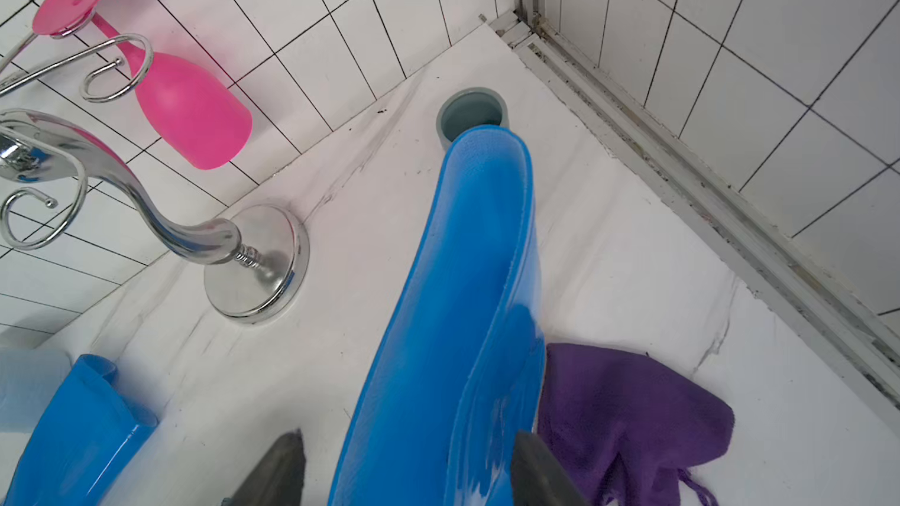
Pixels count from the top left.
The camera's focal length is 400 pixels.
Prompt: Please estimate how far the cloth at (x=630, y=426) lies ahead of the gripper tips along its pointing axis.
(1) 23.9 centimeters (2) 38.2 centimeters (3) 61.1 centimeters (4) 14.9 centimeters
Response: (4) 14.9 centimeters

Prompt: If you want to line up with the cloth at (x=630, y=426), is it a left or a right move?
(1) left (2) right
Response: (2) right

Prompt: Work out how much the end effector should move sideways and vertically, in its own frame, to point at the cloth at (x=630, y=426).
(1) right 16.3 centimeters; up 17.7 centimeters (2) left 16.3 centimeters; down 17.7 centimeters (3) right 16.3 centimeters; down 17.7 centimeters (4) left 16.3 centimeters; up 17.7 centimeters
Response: (3) right 16.3 centimeters; down 17.7 centimeters

